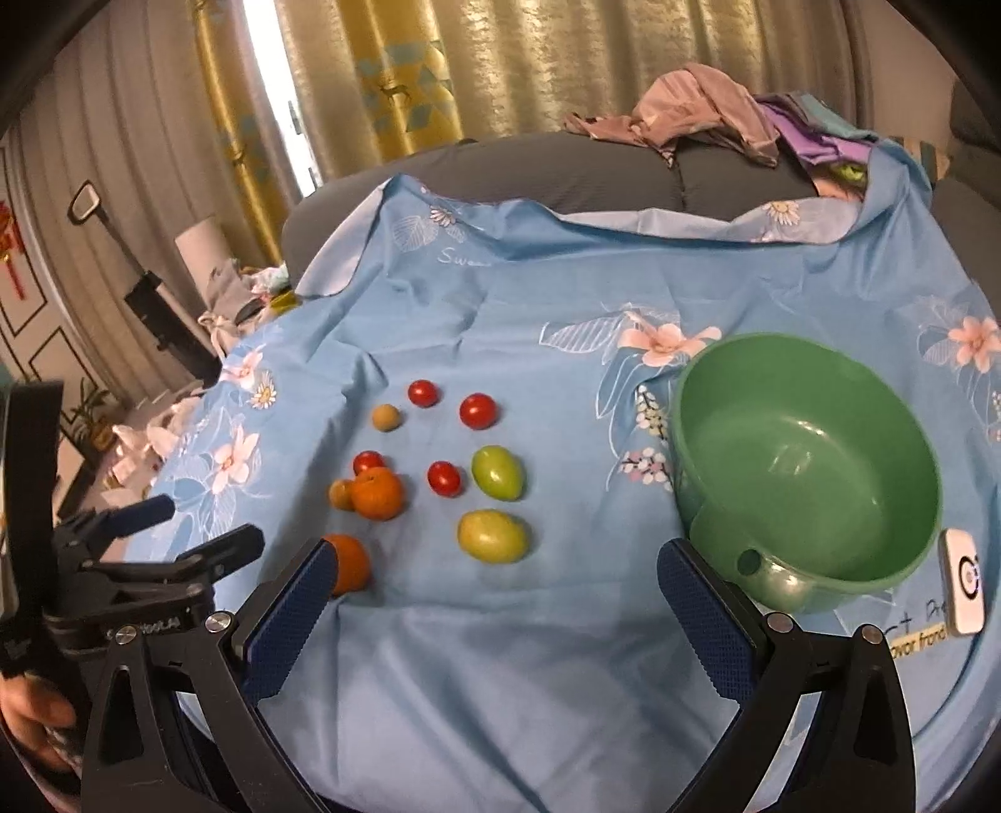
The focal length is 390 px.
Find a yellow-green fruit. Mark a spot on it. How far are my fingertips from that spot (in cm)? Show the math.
Where the fingertips would meet: pixel (501, 535), depth ≈ 12.9 cm
Yellow-green fruit: pixel (493, 536), depth ≈ 23.0 cm
Ahead = object depth − fingertip depth = 23.0 − 12.9 = 10.1 cm
Right of the fingertips ≈ -0.4 cm
Down from the fingertips ≈ 2.9 cm
Straight-line distance = √(ahead² + right² + down²) = √(10.1² + (-0.4)² + 2.9²) = 10.5 cm
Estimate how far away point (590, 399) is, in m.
0.333
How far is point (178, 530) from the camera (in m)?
0.303
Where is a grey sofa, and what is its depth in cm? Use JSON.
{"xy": [581, 163], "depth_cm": 51.2}
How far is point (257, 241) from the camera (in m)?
1.016
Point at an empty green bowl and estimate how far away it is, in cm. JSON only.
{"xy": [807, 463], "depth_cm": 23.4}
